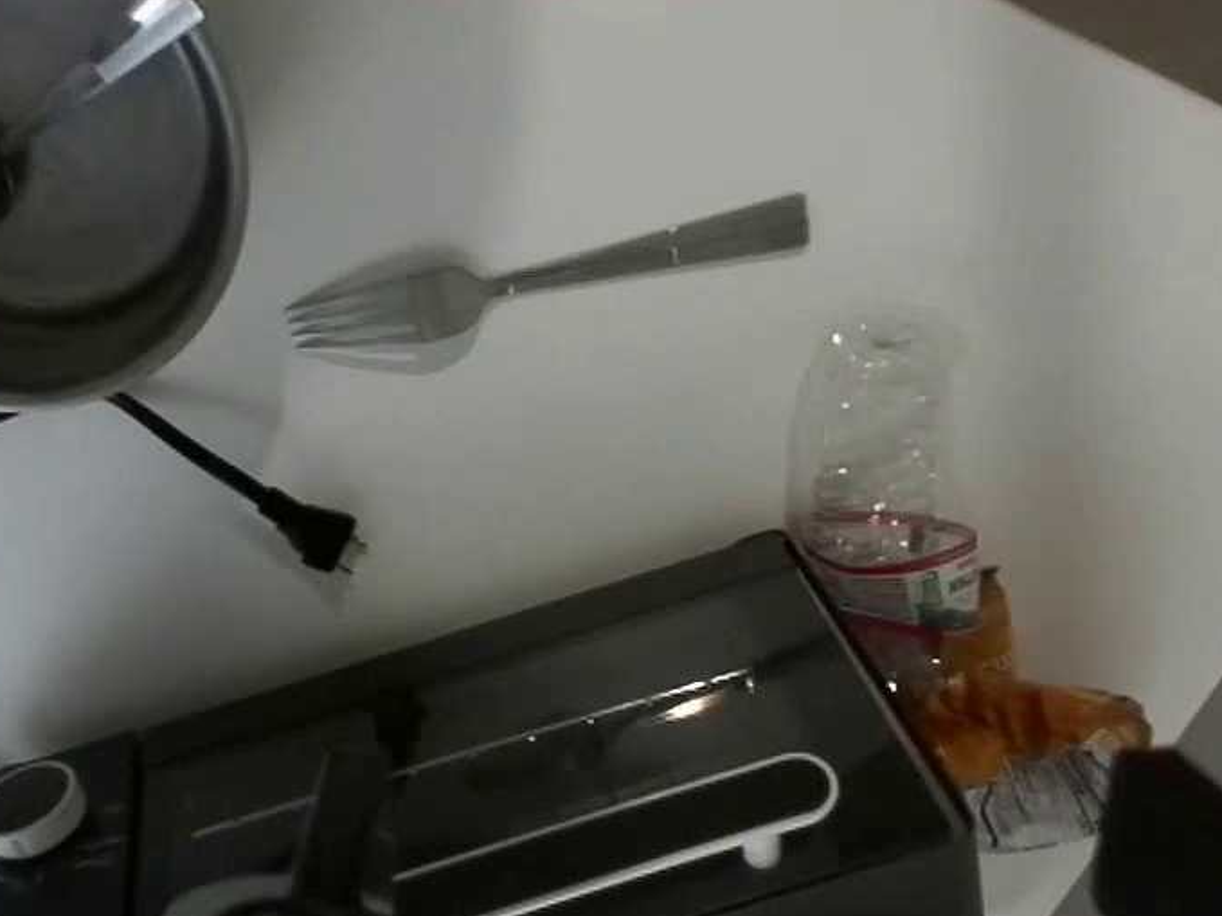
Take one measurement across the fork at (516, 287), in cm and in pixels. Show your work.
Actual span: about 20.9 cm
Edges: (291, 333), (809, 228)
Span in the image = sqrt((809 - 291)^2 + (333 - 228)^2) = 529 px
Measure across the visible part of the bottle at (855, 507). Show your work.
Actual span: about 7.5 cm
Edges: (789, 515), (954, 497)
Span in the image = sqrt((954 - 789)^2 + (515 - 497)^2) = 166 px
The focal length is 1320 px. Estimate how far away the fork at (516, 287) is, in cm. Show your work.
Distance from the camera = focal length * actual span / span in the image = 1320 * 20.9 / 529 = 52.2 cm
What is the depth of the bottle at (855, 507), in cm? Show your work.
Distance from the camera = focal length * actual span / span in the image = 1320 * 7.5 / 166 = 59.6 cm
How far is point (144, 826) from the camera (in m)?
0.519
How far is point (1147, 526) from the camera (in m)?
0.610
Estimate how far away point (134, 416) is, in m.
0.520
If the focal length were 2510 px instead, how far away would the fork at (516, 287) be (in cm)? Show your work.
Distance from the camera = focal length * actual span / span in the image = 2510 * 20.9 / 529 = 99.2 cm
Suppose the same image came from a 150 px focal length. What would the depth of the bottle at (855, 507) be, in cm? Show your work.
Distance from the camera = focal length * actual span / span in the image = 150 * 7.5 / 166 = 6.8 cm
